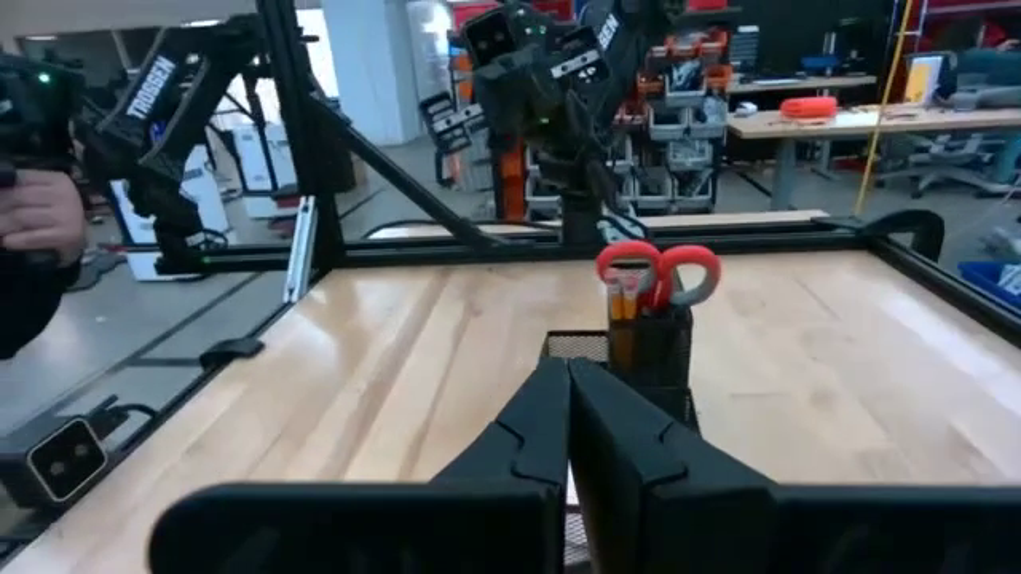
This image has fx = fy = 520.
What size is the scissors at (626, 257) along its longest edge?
6.9 centimetres
